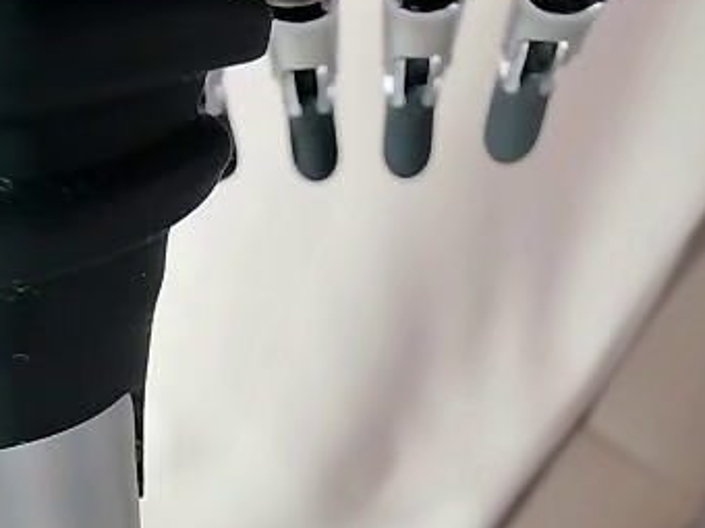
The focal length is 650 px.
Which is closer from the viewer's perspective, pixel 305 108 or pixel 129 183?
pixel 129 183

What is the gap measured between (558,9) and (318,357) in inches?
7.21

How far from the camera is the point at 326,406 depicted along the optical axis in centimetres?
29.3

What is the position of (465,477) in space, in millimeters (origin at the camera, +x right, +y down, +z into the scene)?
(59, 112, 335)

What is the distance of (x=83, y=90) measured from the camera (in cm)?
5.0

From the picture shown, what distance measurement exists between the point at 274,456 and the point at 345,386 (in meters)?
0.046

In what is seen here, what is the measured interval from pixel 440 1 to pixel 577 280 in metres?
0.217

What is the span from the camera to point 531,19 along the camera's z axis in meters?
0.150

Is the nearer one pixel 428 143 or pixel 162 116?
pixel 162 116

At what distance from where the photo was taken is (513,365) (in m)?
0.333

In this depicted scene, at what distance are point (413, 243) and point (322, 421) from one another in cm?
9.1

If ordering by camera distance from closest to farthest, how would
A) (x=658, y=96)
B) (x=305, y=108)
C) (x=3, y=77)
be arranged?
(x=3, y=77)
(x=305, y=108)
(x=658, y=96)

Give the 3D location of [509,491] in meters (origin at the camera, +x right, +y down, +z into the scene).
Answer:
(0.086, 0.125, 0.352)

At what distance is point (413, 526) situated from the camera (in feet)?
1.081

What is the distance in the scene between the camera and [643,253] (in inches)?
13.50

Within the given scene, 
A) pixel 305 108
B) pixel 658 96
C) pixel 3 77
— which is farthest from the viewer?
pixel 658 96

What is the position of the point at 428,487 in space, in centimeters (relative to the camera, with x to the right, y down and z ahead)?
(3.9, 11.5, 32.9)

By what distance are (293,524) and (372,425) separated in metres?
0.060

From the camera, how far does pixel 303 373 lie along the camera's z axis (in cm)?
29.0

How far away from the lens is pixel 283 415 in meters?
0.289

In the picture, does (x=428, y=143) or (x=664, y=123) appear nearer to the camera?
(x=428, y=143)

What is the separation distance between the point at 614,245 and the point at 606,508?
14.7cm

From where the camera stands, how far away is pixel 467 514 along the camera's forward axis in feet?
1.117
